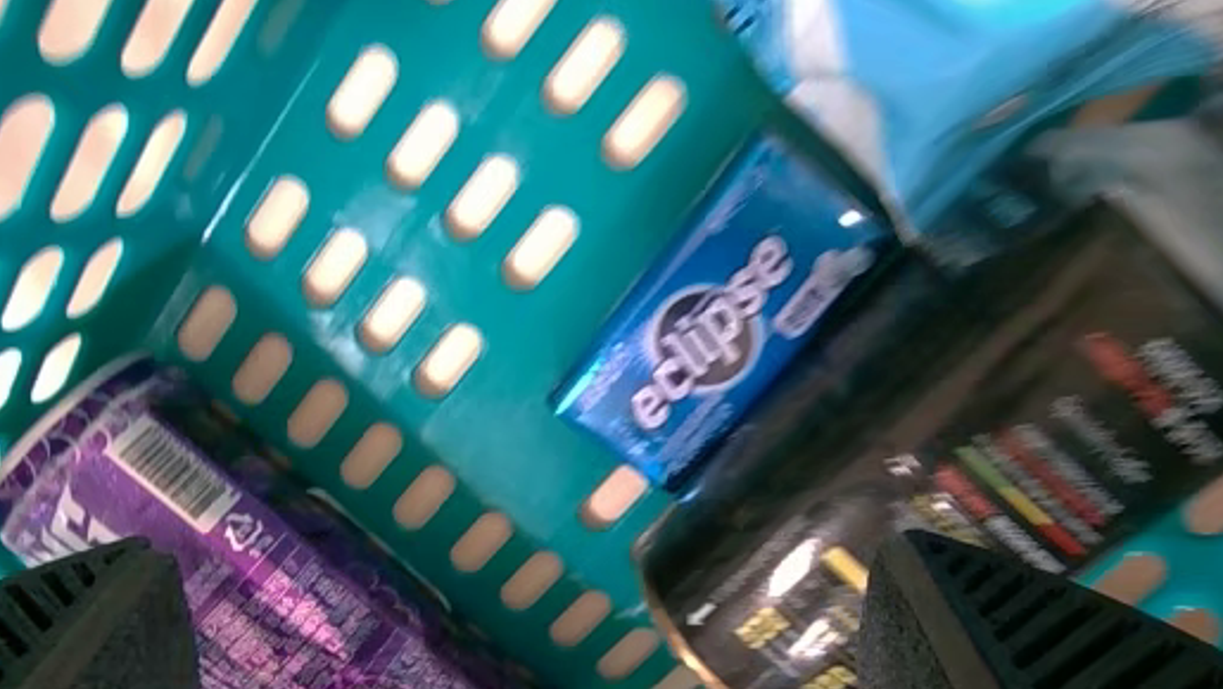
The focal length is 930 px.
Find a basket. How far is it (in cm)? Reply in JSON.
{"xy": [362, 167], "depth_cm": 21.7}
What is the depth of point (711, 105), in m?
0.206
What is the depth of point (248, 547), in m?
0.206
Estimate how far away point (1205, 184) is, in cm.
15.8
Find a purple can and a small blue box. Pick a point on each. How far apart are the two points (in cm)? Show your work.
Purple can: at (336, 661), depth ≈ 21.1 cm
Small blue box: at (715, 321), depth ≈ 20.2 cm
Difference in the image plane ≈ 11.4 cm
Depth difference = 21.1 − 20.2 = 0.9 cm
Straight-line distance = √(difference in the image plane² + depth difference²) = √(11.4² + 0.9²) = 11.4 cm
